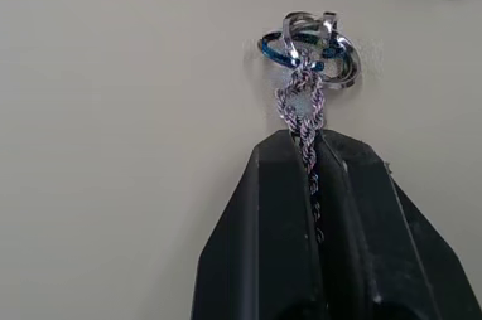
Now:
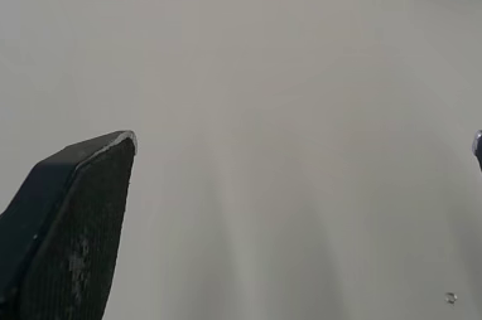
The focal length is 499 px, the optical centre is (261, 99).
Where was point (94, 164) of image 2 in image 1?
on the gripper
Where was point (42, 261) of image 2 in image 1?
on the gripper
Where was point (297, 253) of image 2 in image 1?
out of view
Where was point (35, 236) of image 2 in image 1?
on the gripper
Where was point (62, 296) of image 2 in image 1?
on the gripper
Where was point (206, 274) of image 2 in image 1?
out of view
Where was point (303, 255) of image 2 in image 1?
out of view
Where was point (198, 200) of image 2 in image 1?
out of view
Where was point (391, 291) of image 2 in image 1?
out of view
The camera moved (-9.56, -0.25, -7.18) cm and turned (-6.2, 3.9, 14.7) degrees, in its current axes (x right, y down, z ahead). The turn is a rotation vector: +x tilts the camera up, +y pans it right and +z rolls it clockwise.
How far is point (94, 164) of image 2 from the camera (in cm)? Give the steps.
In image 1: it moves with the camera, so can't triangulate
Depth by eye ≈ 7.7 cm
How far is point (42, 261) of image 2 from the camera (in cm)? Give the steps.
In image 1: it moves with the camera, so can't triangulate
Depth by eye ≈ 6.0 cm
